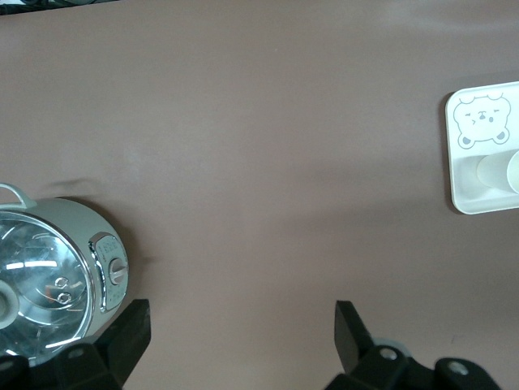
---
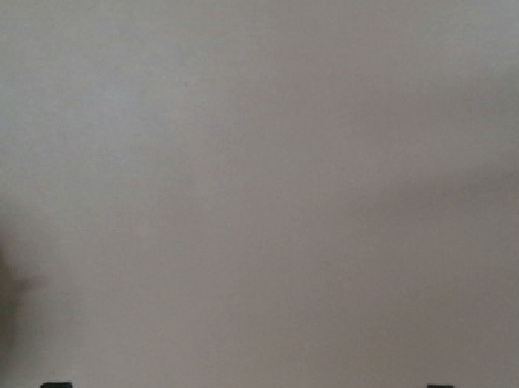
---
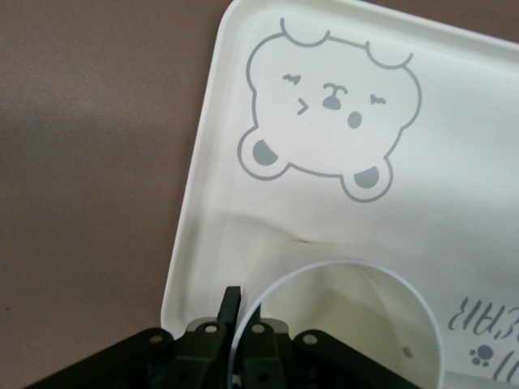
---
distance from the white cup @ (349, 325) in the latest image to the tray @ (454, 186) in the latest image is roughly 4 in
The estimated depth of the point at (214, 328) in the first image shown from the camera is 23 in.
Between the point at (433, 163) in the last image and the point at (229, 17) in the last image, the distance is 6 in.
